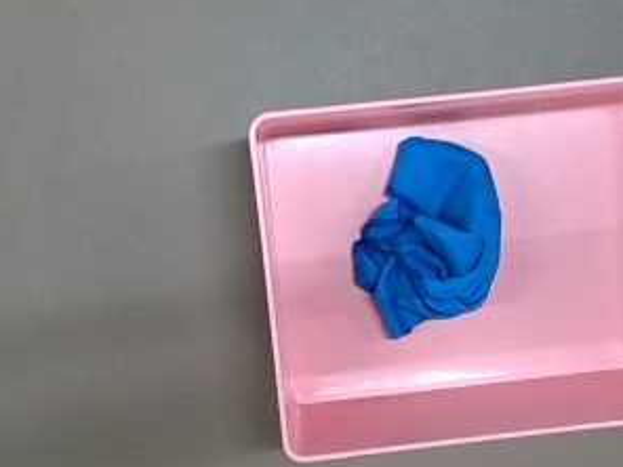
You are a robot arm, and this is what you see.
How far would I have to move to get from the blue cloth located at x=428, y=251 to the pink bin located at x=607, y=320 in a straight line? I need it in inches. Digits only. 6.8
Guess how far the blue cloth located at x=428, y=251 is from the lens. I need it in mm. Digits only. 597
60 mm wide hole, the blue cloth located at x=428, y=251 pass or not No
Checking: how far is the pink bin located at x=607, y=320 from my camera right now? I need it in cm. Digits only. 65.1
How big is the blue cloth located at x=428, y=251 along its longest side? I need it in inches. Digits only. 6.0
